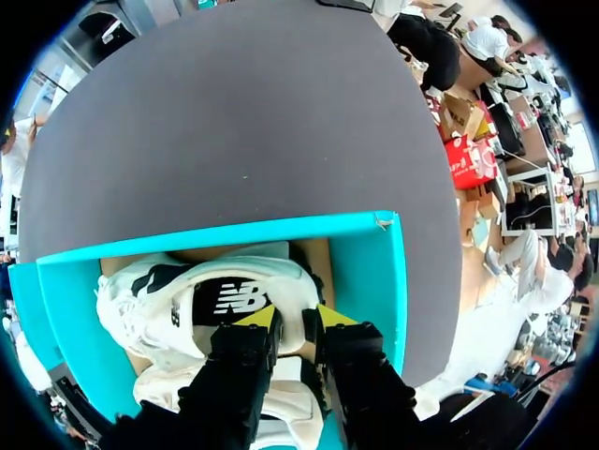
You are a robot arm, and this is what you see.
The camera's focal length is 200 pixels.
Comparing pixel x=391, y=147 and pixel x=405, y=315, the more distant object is pixel x=391, y=147.
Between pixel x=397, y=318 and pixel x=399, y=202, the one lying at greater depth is pixel x=399, y=202.
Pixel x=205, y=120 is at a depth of 0.222 m.
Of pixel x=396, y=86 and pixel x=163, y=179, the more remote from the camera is pixel x=396, y=86.
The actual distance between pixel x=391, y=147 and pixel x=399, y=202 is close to 0.080 m.
